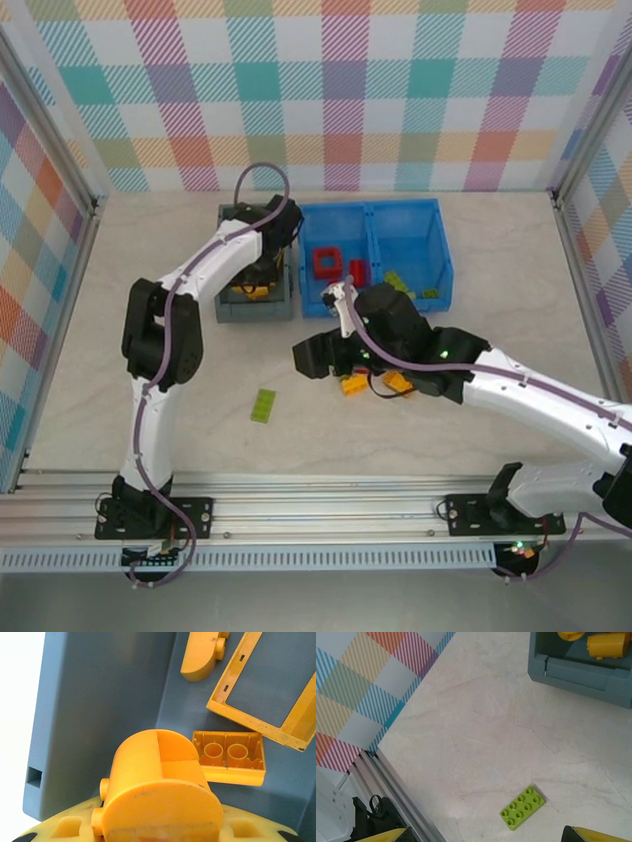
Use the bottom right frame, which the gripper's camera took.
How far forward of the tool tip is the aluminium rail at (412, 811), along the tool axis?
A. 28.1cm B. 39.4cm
A
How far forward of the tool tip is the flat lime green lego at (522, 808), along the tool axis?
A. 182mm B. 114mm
A
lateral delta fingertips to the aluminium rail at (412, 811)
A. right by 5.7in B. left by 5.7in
B
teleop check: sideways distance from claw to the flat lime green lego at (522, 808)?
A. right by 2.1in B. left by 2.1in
A
